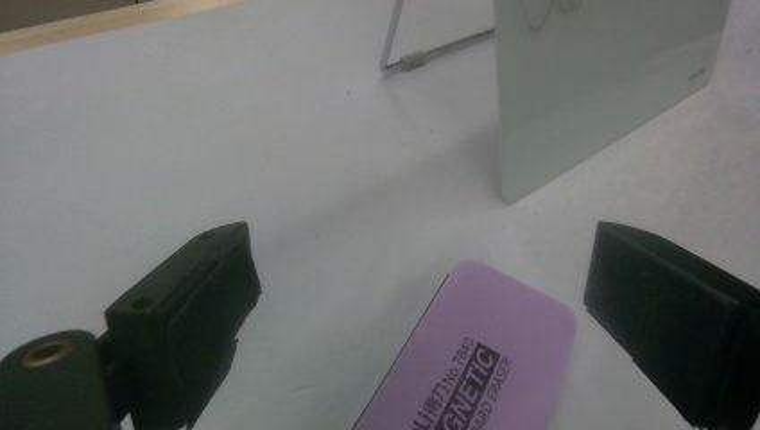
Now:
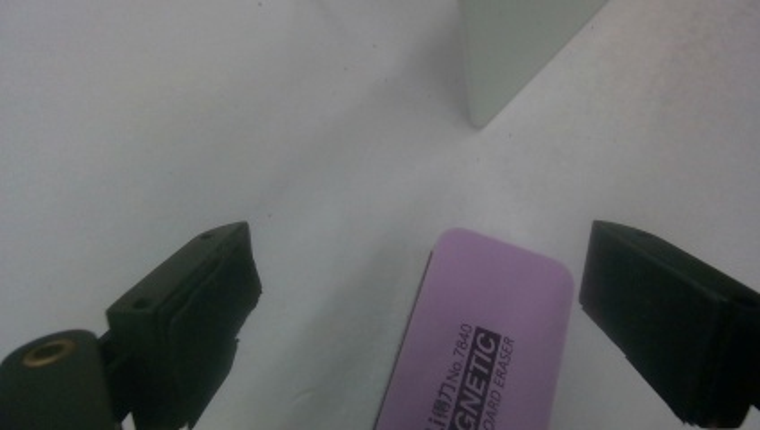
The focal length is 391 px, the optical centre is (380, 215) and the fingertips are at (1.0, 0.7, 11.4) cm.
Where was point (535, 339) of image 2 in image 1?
[533, 365]
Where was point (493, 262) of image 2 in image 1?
[503, 292]
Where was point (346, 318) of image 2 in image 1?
[359, 331]
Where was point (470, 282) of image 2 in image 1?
[478, 304]
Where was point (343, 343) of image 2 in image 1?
[351, 352]
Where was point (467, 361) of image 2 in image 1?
[464, 370]
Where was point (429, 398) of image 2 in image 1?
[422, 393]
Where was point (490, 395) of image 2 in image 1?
[481, 405]
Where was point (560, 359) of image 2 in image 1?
[557, 389]
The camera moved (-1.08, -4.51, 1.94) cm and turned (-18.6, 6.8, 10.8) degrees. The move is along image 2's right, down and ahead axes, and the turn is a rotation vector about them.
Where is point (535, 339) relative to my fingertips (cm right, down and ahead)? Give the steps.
Same point in image 1: (533, 365)
Lens distortion: small
Corrected for the turn = (533, 365) rotated by (18.6, -6.8, -10.8) degrees = (486, 205)
Disparity in y = 205 - 339 = -134 px
Pixels from centre = 205 - 215 = -10 px
Depth = (focal length * move down - pixels from centre * move ahead) / disparity = (391 * (-4.51) - (-10) * 1.94) / (-134) = (-1763.41 - (-19.4)) / (-134) = -1744.01 / (-134) = 13.0 cm
Right of the camera = (x - centre x) * depth / focal length = (535 - 380) * 13.0 / 391 = 5.2 cm
Down from the camera = (y - centre y) * depth / focal length = (339 - 215) * 13.0 / 391 = 4.1 cm
Offset = (right, down, depth) - fingertips = (5.2, 4.1, 13.0) - (1.0, 0.7, 11.4) = (4.2, 3.4, 1.6) cm
Would the fingertips close on that exact spot? no
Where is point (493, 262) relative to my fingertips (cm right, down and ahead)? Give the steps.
Same point in image 1: (503, 292)
Lens distortion: small
Corrected for the turn = (503, 292) rotated by (18.6, -6.8, -10.8) degrees = (453, 145)
Disparity in y = 145 - 262 = -117 px
Pixels from centre = 145 - 215 = -70 px
Depth = (focal length * move down - pixels from centre * move ahead) / disparity = (391 * (-4.51) - (-70) * 1.94) / (-117) = (-1763.41 - (-135.8)) / (-117) = -1627.61 / (-117) = 13.9 cm
Right of the camera = (x - centre x) * depth / focal length = (493 - 380) * 13.9 / 391 = 4.0 cm
Down from the camera = (y - centre y) * depth / focal length = (262 - 215) * 13.9 / 391 = 1.7 cm
Offset = (right, down, depth) - fingertips = (4.0, 1.7, 13.9) - (1.0, 0.7, 11.4) = (3.0, 1.0, 2.5) cm
Would the fingertips close on that exact spot? no
